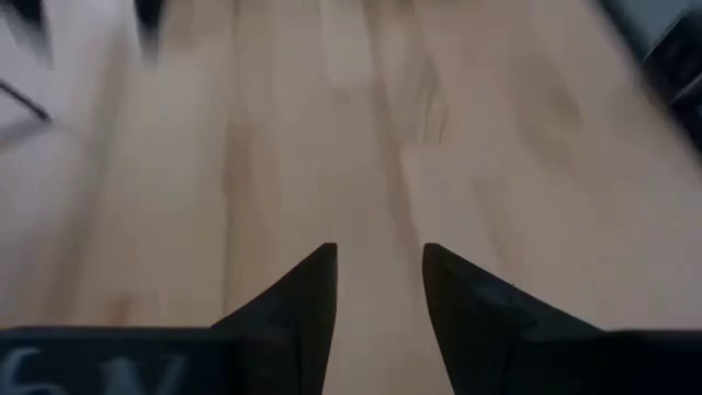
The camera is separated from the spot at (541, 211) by 24.4 cm.
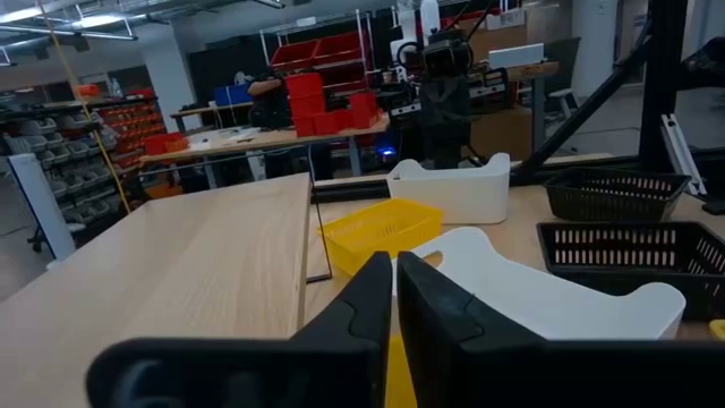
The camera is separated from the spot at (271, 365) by 3.4 cm.
